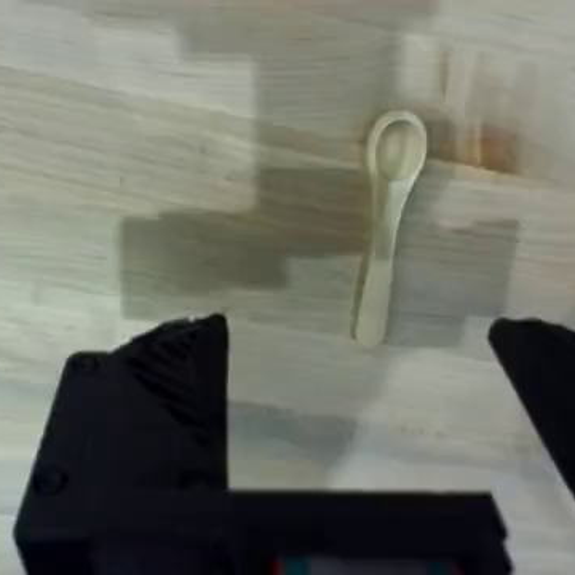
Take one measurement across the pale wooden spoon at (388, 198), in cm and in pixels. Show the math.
Real size ≈ 11.1 cm
Endpoints: (364, 345), (403, 110)
Apparent size = √((403 - 364)² + (345 - 110)²) = 238 px
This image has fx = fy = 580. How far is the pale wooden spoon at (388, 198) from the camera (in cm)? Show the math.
Depth = focal length · real size / apparent size = 580 · 11.1 / 238 = 27.1 cm
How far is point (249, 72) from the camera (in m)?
0.24
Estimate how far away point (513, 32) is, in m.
0.24
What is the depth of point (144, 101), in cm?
24.1
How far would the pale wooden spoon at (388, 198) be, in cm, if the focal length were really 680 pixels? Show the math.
Depth = focal length · real size / apparent size = 680 · 11.1 / 238 = 31.7 cm
